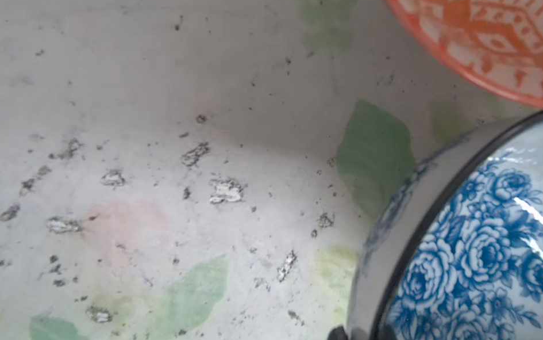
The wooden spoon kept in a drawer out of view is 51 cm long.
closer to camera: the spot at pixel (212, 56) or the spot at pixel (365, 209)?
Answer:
The spot at pixel (212, 56)
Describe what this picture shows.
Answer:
A blue floral bowl with a dark rim and part of an orange-and-white patterned dish sit on a worn, pale surface printed with faded leaves.
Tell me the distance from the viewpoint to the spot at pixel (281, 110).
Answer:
13.2 centimetres
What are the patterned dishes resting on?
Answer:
A pale leaf-print surface
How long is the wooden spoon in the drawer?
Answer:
51 cm
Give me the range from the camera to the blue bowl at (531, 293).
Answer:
13.3 centimetres
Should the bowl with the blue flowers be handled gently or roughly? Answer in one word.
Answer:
Gently
